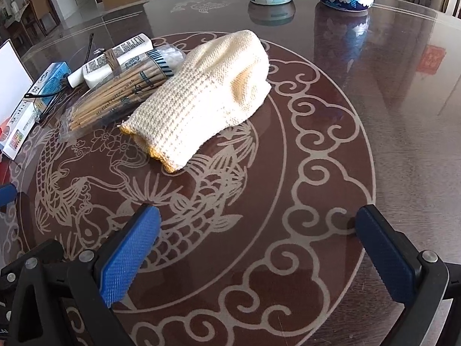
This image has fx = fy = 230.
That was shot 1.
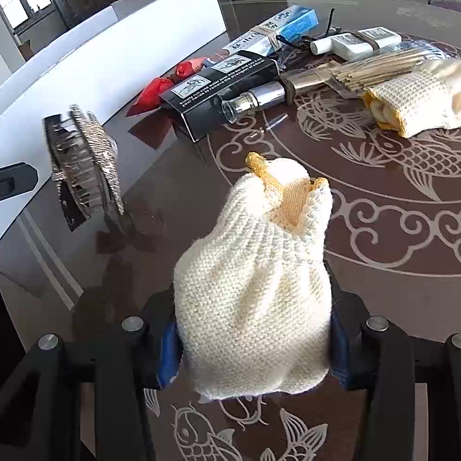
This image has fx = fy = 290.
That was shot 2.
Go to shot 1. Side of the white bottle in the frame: left.
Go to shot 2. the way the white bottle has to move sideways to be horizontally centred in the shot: left.
